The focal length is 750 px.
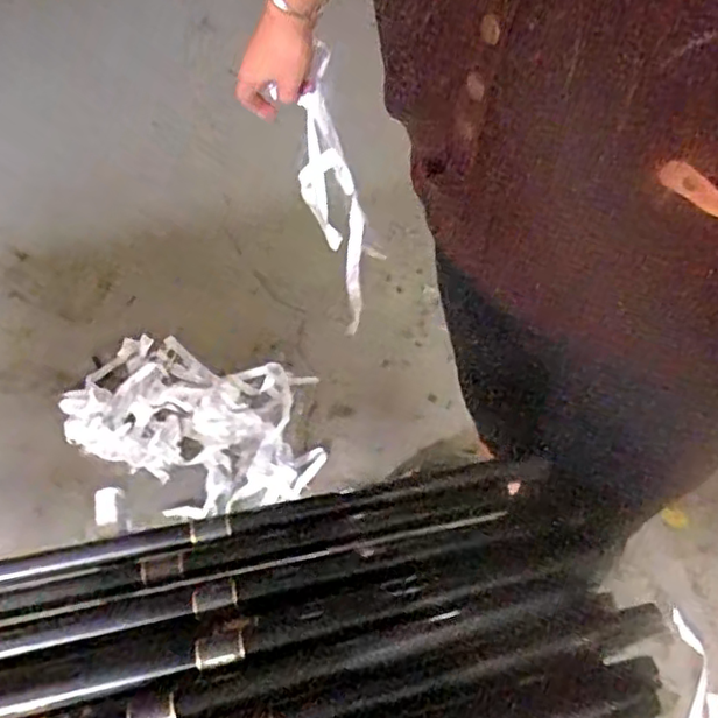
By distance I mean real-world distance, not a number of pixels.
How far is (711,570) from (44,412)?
1183 mm

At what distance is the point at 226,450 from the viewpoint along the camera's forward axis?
130.5cm

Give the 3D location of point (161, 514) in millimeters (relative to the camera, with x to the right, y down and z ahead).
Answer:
(-328, 259, 1245)

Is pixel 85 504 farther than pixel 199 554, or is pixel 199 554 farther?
pixel 85 504

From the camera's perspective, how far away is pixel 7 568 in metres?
0.63

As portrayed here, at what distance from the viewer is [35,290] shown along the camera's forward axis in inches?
60.10

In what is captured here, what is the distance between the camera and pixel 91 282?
155.9 centimetres

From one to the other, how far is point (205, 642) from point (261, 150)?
138.8cm

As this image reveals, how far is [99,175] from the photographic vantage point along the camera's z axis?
185.7 centimetres

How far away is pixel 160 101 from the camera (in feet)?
6.62

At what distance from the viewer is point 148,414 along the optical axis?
1.35m

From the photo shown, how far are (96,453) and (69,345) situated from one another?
10.55 inches

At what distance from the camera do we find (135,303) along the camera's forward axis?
1.54 metres

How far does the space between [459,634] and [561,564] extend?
93mm

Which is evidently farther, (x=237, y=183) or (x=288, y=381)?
(x=237, y=183)

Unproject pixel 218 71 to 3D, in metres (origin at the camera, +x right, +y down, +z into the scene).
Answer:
(-0.383, -0.783, 2.037)

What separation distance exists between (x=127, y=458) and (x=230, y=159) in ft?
2.66

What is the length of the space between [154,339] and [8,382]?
277mm

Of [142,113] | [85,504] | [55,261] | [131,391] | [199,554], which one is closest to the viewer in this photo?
[199,554]

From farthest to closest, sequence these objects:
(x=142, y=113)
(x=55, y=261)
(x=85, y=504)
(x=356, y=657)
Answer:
(x=142, y=113) > (x=55, y=261) > (x=85, y=504) > (x=356, y=657)

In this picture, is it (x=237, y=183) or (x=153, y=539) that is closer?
(x=153, y=539)

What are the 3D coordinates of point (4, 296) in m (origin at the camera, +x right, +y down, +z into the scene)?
(-0.718, -0.126, 1.513)

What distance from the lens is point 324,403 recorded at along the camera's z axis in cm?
137.4
